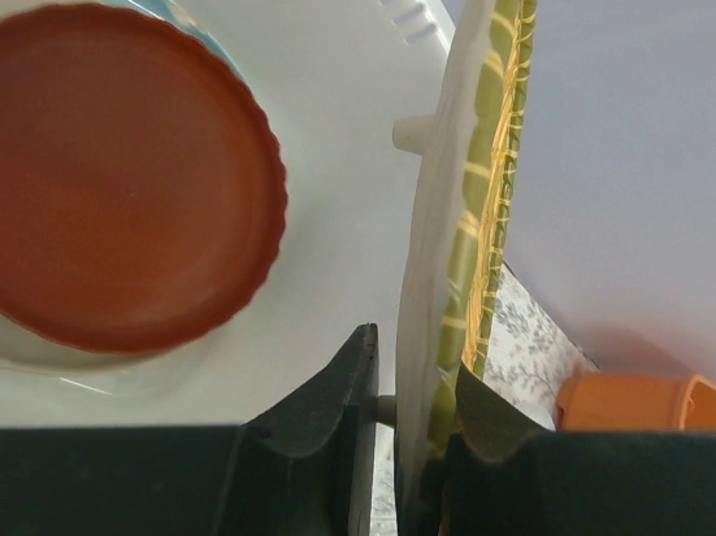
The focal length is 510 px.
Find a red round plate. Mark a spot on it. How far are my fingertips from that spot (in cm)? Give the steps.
Where the fingertips would meet: pixel (400, 340), depth ≈ 14.9 cm
Red round plate: pixel (143, 173), depth ≈ 27.1 cm
Forward = object depth - fingertip depth = 27.1 - 14.9 = 12.2 cm
Right of the fingertips ≈ -13.9 cm
Down from the fingertips ≈ -7.4 cm
Distance = √(forward² + right² + down²) = √(12.2² + (-13.9)² + (-7.4)²) = 19.9 cm
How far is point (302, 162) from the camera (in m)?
0.355
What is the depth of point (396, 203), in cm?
31.4
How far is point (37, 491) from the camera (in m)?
0.031
